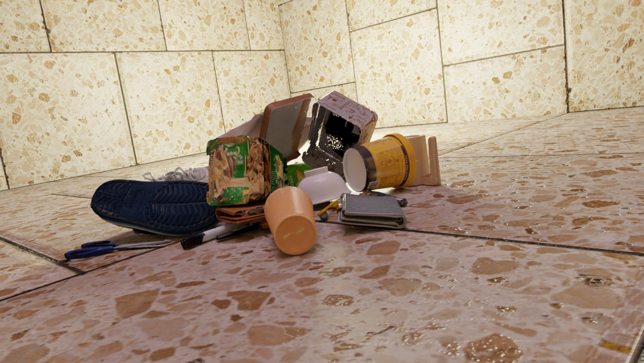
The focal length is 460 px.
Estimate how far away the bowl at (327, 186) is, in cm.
93.1
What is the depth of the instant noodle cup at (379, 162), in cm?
96.0
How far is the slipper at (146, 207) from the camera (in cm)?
85.9
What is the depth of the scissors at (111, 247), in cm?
78.0
